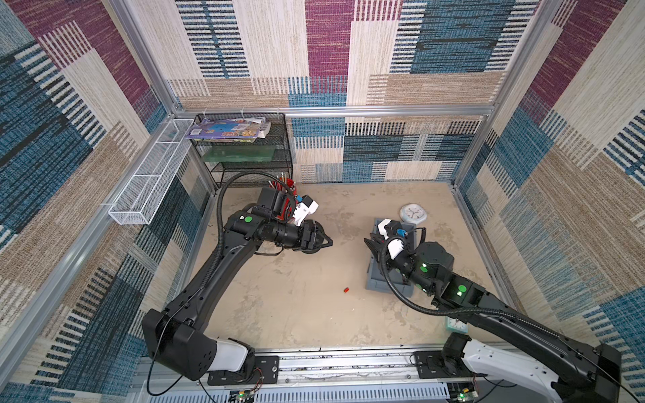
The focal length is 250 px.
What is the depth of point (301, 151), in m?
1.126
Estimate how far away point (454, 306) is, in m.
0.517
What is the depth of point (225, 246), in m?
0.491
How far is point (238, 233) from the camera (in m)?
0.509
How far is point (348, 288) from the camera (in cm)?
90.8
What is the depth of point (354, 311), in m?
0.860
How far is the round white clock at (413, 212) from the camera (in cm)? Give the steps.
Opposite edges: (399, 211), (427, 214)
True span ≈ 11.6 cm
Span in pixels = √((427 − 399)² + (214 − 211)²) = 28 px
Depth = focal length × true span ÷ span in pixels = 250 × 11.6 ÷ 28 = 103.6 cm
